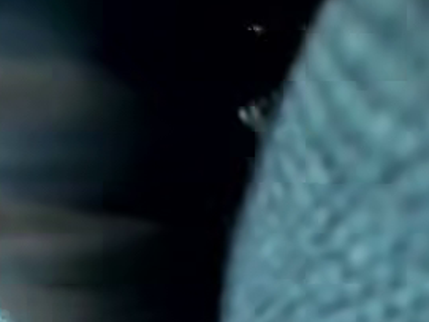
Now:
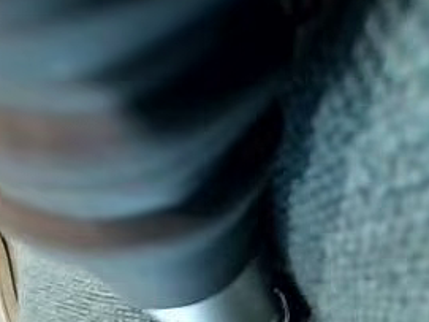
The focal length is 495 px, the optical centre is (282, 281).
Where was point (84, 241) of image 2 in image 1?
moved
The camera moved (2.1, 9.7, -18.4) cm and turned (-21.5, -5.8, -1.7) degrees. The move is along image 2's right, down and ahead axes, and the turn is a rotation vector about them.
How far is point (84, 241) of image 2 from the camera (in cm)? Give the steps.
Match in image 1: it moved, so can't triangulate
Depth ≈ 6.7 cm
